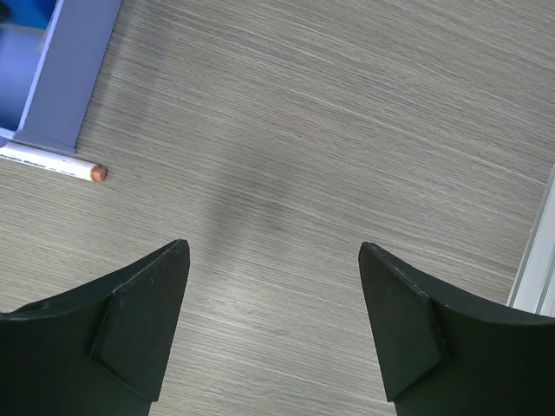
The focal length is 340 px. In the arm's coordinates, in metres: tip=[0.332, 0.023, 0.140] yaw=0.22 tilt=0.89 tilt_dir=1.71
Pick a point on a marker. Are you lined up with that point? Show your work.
Marker: pixel (26, 155)
Going straight down, the gripper lands at: (258, 231)
Gap right in the picture ≈ -0.170 m
Gap up in the picture ≈ 0.054 m
Picture right, in the arm's axes = (cos(yaw), sin(yaw)) = (cos(0.22), sin(0.22)) = (0.976, 0.218)
Picture up, in the arm's axes = (-sin(yaw), cos(yaw)) = (-0.218, 0.976)
Move = gap right × picture right + gap up × picture up = -0.170 × (0.976, 0.218) + 0.054 × (-0.218, 0.976) = (-0.178, 0.016) m
New position = tip + move = (0.332, 0.023) + (-0.178, 0.016) = (0.154, 0.039) m
Distance to move = √((-0.178)² + 0.016²) = 0.179 m
Lined up (within 0.02 m)? 0.179 ≥ 0.02, so no
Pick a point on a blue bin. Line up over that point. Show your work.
Blue bin: pixel (31, 13)
Going straight down, the gripper lands at: (258, 231)
Gap right in the picture ≈ -0.158 m
Gap up in the picture ≈ 0.149 m
Picture right, in the arm's axes = (cos(yaw), sin(yaw)) = (cos(0.22), sin(0.22)) = (0.976, 0.218)
Picture up, in the arm's axes = (-sin(yaw), cos(yaw)) = (-0.218, 0.976)
Move = gap right × picture right + gap up × picture up = -0.158 × (0.976, 0.218) + 0.149 × (-0.218, 0.976) = (-0.187, 0.111) m
New position = tip + move = (0.332, 0.023) + (-0.187, 0.111) = (0.145, 0.134) m
Distance to move = √((-0.187)² + 0.111²) = 0.217 m
Lined up to begin with (within 0.02 m)? 0.217 ≥ 0.02, so no
